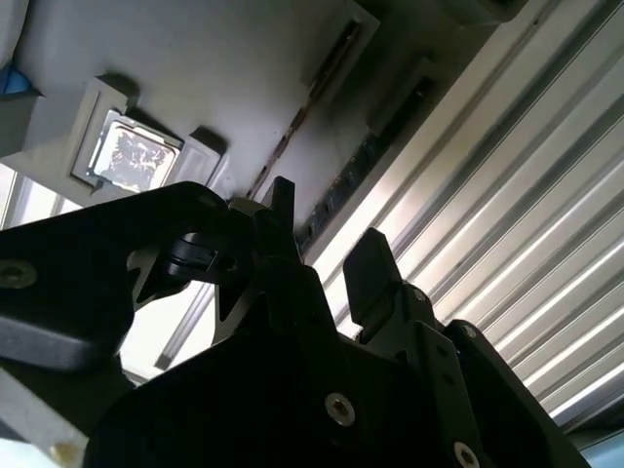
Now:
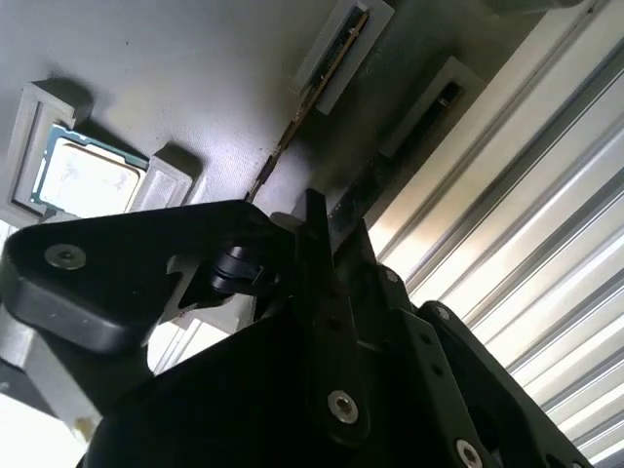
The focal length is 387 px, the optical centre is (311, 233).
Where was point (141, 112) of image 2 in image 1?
[179, 101]
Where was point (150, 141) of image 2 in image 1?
[185, 125]
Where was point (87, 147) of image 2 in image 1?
[134, 129]
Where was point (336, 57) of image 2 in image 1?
[337, 57]
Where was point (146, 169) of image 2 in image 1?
[181, 147]
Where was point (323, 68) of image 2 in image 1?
[326, 66]
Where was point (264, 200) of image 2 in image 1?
[277, 174]
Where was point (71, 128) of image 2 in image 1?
[123, 113]
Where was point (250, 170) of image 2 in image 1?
[266, 148]
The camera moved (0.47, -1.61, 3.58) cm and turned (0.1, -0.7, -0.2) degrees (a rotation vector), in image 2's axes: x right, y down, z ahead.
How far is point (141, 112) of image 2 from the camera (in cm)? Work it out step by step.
Match in image 1: (179, 101)
Lens distortion: small
Corrected for the turn = (179, 101) rotated by (-0.1, 0.7, 0.2) degrees = (185, 102)
Parallax in x = 185 − 141 = 44 px
Pixels from centre = 185 − 311 = -126 px
Depth = (focal length × move right − pixels from centre × move ahead) ÷ parallax = (387 × 0.47 − (-126) × 3.58) ÷ 44 = (181.89 − (-451.08)) ÷ 44 = 632.97 ÷ 44 = 14.4 cm
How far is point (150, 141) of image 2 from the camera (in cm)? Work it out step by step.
Match in image 1: (185, 125)
Lens distortion: small
Corrected for the turn = (185, 125) rotated by (-0.1, 0.7, 0.2) degrees = (191, 126)
Parallax in x = 191 − 150 = 41 px
Pixels from centre = 191 − 311 = -120 px
Depth = (focal length × move right − pixels from centre × move ahead) ÷ parallax = (387 × 0.47 − (-120) × 3.58) ÷ 41 = (181.89 − (-429.6)) ÷ 41 = 611.49 ÷ 41 = 14.9 cm
